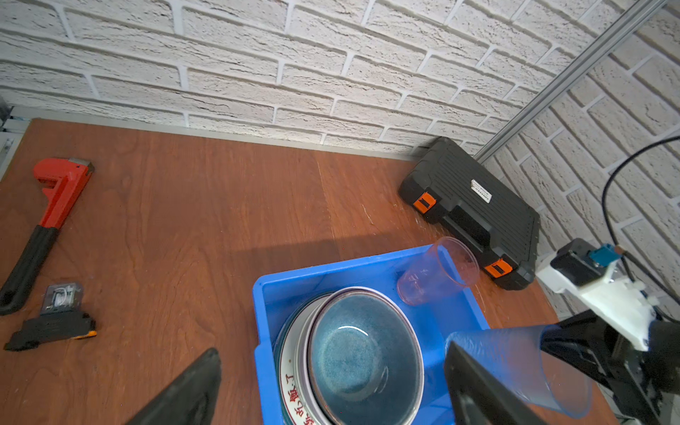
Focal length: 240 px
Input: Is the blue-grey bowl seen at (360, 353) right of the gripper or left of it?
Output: Right
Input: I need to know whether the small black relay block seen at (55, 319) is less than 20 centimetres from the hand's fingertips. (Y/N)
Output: N
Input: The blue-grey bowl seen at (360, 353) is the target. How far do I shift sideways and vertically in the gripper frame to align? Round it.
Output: Right by 4 centimetres, then down by 21 centimetres
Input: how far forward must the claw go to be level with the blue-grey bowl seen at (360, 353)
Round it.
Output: Around 16 centimetres
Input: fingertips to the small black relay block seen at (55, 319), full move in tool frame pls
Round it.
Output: Left by 33 centimetres, then down by 14 centimetres, then forward by 15 centimetres
